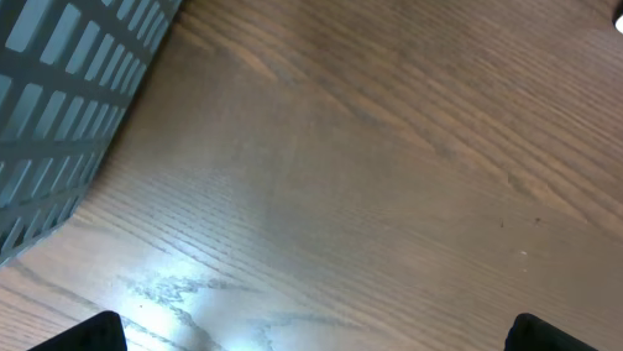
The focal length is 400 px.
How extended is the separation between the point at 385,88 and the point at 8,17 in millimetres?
298

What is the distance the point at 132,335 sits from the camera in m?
0.36

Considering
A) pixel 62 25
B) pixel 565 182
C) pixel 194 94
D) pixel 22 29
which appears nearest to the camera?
pixel 22 29

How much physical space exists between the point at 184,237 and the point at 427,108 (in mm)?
254

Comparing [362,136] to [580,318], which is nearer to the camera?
[362,136]

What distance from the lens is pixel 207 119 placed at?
35.8cm

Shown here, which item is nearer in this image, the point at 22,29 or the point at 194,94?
the point at 22,29

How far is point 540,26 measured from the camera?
0.39 meters

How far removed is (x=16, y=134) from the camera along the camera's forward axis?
169 mm

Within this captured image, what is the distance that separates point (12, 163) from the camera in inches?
7.08

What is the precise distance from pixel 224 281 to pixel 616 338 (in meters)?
0.42

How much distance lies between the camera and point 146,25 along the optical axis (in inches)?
10.22

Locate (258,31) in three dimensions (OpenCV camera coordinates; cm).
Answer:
(-4.6, -12.7, 36.0)

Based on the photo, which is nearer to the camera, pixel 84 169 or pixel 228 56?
pixel 84 169

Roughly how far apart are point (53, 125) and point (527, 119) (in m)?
0.39

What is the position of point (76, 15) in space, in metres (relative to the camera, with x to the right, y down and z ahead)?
(-0.098, -0.066, 0.169)

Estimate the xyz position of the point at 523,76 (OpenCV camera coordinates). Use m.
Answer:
(0.205, -0.096, 0.390)

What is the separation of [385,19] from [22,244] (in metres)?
0.33

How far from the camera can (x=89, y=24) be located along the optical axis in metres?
0.18

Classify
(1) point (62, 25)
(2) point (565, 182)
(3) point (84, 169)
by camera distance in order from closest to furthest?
(1) point (62, 25) → (3) point (84, 169) → (2) point (565, 182)

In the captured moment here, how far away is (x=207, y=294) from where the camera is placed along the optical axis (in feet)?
1.20

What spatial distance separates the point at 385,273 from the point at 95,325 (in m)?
0.33

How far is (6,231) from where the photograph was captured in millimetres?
210
